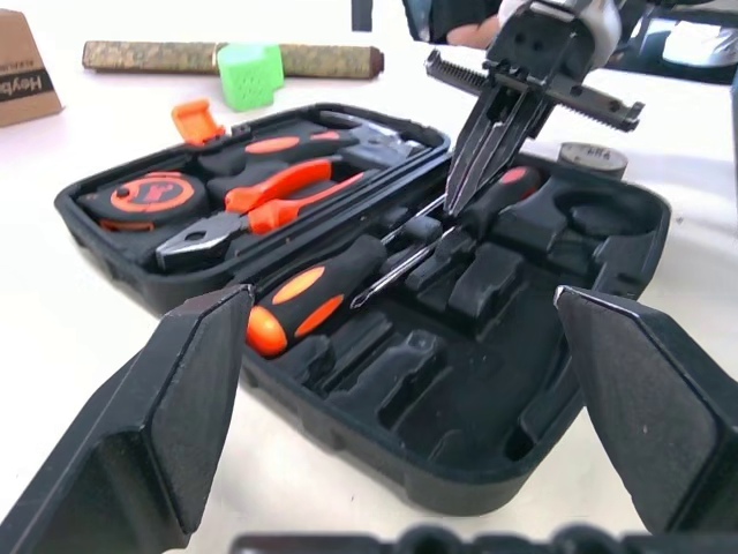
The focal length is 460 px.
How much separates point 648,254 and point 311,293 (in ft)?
0.539

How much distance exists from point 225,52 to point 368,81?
0.514 ft

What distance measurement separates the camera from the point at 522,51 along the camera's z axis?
0.219m

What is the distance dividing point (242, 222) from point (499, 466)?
0.169 m

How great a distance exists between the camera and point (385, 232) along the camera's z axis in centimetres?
24.8

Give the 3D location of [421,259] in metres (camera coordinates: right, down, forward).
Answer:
(0.026, -0.011, 0.229)

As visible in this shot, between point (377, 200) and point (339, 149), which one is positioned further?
point (339, 149)

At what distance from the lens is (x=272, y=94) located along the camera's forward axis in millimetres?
452

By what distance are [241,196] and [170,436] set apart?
20.6 centimetres

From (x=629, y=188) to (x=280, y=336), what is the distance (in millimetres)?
225

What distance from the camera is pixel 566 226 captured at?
252mm

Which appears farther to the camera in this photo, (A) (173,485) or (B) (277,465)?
(B) (277,465)

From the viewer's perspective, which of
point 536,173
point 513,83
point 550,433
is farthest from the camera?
point 536,173

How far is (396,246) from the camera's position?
237mm

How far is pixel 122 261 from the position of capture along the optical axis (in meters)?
0.212

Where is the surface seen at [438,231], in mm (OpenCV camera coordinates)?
(36, -26, 241)

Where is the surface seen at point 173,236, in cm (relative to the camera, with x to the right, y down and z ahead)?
(-10.1, -2.3, 23.4)

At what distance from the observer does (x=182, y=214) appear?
0.249 metres

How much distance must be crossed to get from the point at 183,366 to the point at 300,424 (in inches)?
4.19

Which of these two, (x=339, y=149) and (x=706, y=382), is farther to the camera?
(x=339, y=149)

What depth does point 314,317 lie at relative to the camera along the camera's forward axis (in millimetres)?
190

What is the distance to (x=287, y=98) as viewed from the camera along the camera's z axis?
467 millimetres

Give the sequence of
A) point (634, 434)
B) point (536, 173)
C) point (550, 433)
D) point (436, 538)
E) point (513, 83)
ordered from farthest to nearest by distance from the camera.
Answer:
point (536, 173) → point (513, 83) → point (550, 433) → point (634, 434) → point (436, 538)
